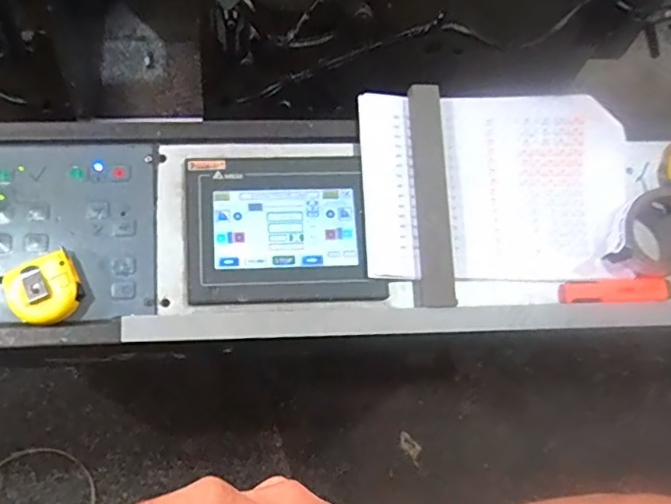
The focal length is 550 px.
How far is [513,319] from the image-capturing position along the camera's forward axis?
24.83 inches

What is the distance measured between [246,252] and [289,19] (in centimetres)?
42.5

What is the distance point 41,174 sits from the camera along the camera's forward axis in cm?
55.5

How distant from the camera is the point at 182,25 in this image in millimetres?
1472

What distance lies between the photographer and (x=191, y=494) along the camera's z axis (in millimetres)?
188

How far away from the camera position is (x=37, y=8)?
2.534 ft

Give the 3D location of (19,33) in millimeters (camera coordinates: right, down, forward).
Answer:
(-460, -317, 754)

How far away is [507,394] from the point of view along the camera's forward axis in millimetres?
1578

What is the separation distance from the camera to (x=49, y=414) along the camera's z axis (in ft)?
4.377

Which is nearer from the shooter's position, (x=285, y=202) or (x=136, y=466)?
(x=285, y=202)

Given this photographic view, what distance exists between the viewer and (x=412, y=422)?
4.974 feet

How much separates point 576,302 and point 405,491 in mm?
972

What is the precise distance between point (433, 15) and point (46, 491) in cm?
132.1

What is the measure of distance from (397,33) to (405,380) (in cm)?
97.5

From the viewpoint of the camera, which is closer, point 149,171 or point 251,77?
point 149,171

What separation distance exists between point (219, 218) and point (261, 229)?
46mm

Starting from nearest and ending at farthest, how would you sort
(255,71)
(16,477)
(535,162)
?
(535,162), (255,71), (16,477)

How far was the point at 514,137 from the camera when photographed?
66.4cm

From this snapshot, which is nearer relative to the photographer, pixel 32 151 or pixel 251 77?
pixel 32 151

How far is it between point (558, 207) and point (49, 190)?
559 mm

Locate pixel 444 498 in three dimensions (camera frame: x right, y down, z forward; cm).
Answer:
(26.6, 62.5, 142.4)

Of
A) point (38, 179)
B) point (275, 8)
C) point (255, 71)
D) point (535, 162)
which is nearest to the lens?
point (38, 179)

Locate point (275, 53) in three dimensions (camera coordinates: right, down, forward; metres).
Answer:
(-0.100, -0.318, 0.894)
